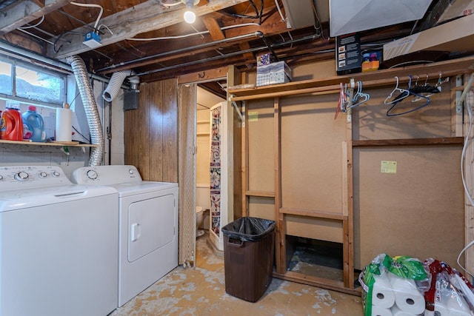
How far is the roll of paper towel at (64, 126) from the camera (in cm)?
202.1
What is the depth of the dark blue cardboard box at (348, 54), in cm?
176.8
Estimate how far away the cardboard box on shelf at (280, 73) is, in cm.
201.6
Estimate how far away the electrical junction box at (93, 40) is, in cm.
180.7
